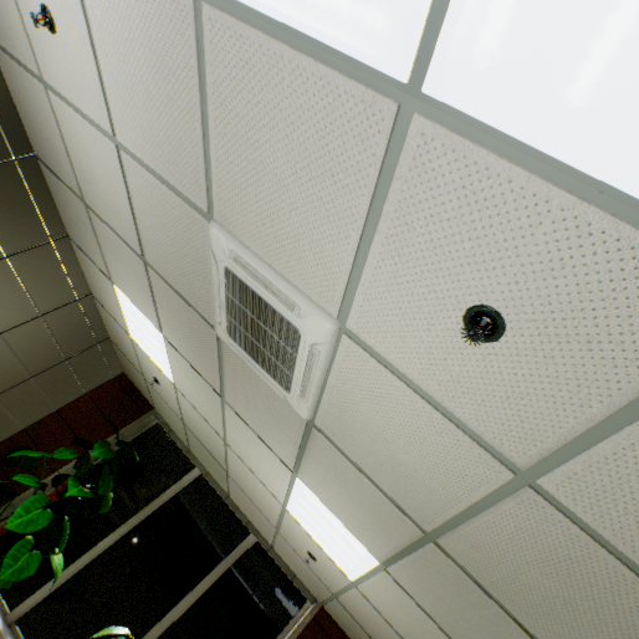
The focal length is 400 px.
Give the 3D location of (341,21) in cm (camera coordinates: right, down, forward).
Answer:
(6, -86, 123)

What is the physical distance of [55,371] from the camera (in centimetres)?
594

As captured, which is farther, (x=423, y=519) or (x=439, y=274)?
(x=423, y=519)

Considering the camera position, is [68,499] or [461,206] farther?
[68,499]

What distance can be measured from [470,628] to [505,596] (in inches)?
28.0

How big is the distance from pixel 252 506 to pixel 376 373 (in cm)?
414

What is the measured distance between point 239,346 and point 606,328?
2123 mm

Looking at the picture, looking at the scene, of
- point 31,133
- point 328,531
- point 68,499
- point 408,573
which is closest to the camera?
point 408,573

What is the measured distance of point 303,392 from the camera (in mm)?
2405

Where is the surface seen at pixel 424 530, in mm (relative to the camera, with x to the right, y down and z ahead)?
(627, 1267, 2308)

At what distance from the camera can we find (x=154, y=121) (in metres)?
2.21

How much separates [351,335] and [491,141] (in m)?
1.03

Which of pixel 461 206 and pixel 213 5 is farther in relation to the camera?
pixel 213 5

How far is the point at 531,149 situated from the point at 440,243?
36cm

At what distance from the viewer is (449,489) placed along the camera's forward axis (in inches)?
75.6

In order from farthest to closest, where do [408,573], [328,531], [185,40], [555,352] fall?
[328,531], [408,573], [185,40], [555,352]

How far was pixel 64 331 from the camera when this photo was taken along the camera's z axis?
5.64 metres

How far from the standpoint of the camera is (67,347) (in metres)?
5.85

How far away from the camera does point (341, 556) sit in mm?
3591

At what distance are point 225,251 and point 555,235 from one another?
164cm

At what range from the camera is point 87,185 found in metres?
3.49

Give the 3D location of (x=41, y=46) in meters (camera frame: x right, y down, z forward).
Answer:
(-1.86, -1.81, 2.77)

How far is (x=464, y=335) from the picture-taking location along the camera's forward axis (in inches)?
56.3
